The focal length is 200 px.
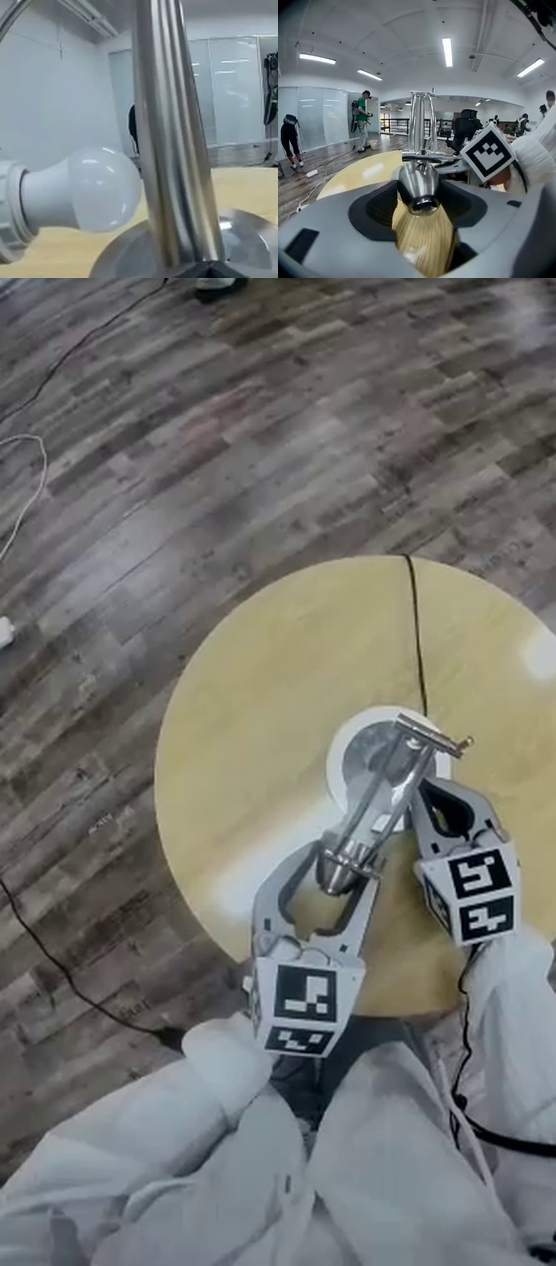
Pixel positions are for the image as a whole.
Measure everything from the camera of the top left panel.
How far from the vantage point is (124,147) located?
4.709 m

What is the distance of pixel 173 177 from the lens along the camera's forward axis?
107 millimetres

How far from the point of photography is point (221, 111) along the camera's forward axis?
399.4 centimetres

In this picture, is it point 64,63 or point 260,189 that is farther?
point 64,63

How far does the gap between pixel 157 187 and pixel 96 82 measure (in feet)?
14.728

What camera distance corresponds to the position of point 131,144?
15.252 ft

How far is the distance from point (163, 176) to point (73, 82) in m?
3.782

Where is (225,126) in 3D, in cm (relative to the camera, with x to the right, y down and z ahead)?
(185.4, -30.9, 401.4)

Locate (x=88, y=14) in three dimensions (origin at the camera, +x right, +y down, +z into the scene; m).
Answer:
(-0.960, -2.116, 3.317)

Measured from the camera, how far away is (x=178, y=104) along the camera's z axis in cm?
10.4

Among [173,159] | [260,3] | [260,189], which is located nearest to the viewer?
[173,159]

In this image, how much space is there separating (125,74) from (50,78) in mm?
1814

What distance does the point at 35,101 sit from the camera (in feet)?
8.842

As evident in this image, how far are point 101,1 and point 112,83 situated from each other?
1.692m

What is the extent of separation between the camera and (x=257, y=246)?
10.3 cm

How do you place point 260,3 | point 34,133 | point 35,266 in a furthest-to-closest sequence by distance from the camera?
point 260,3 > point 34,133 > point 35,266

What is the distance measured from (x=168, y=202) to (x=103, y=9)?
4691mm

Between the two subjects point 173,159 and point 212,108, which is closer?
point 173,159

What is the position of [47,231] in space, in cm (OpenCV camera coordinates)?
(-13.5, 12.4, 26.5)

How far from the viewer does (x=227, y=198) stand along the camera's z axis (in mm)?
257

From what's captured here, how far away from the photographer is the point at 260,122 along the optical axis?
3.740 metres

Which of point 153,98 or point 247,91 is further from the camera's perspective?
point 247,91

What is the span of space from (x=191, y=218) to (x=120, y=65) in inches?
183.02
